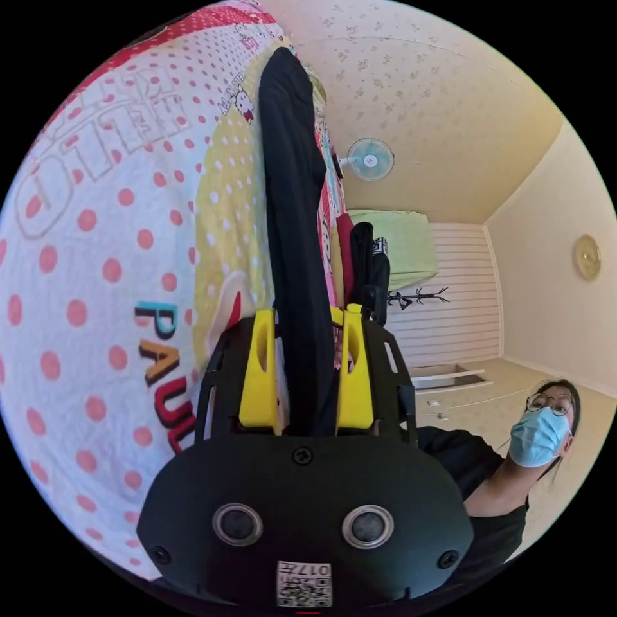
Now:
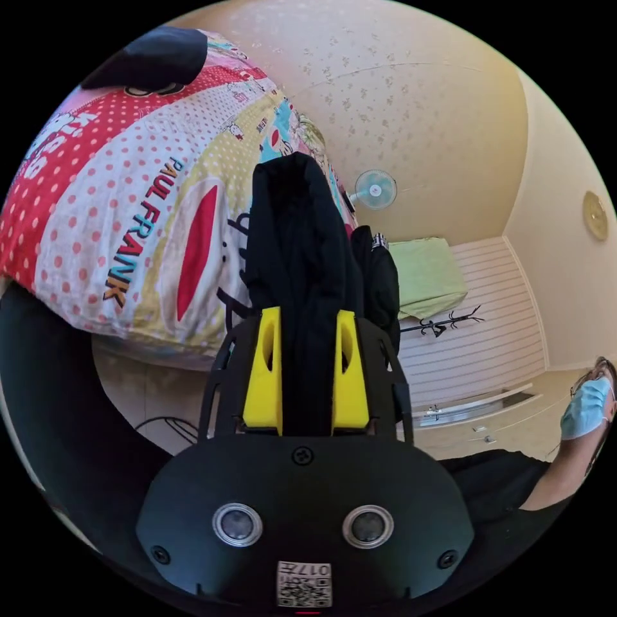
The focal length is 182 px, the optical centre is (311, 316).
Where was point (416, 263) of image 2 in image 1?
[393, 235]
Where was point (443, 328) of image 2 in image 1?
[409, 301]
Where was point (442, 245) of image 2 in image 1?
[422, 221]
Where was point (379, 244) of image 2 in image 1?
[381, 251]
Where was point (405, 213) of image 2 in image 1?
[393, 185]
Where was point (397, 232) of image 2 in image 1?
[380, 200]
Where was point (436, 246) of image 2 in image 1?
[416, 221]
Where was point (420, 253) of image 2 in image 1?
[399, 226]
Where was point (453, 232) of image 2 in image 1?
[435, 211]
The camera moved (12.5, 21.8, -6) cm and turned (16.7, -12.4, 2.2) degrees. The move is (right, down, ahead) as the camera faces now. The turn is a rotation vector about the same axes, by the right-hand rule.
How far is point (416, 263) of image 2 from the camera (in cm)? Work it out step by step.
Match in image 1: (393, 235)
Lens distortion: too large to triangulate
Depth by eye: about 219.1 cm
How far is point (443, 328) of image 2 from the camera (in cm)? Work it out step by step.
Match in image 1: (409, 301)
Lens distortion: too large to triangulate
Depth by eye: about 206.8 cm
